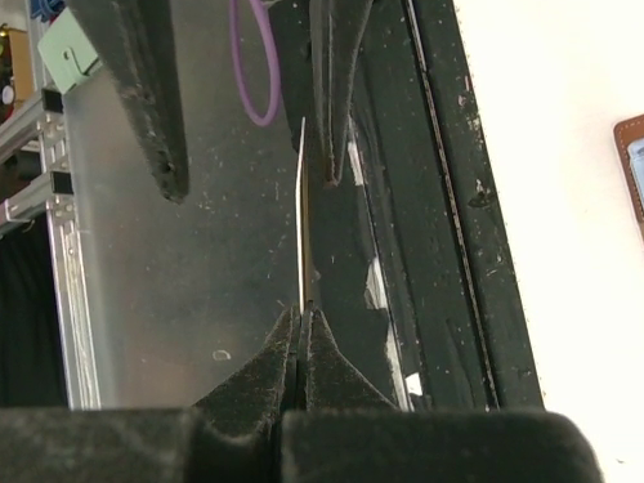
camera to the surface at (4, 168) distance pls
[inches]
31.1
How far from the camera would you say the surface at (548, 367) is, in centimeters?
31.0
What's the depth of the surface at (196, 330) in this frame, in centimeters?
52.0
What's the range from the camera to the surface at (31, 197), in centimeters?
69.8
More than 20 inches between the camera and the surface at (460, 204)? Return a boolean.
False
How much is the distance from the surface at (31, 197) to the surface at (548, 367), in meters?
0.681
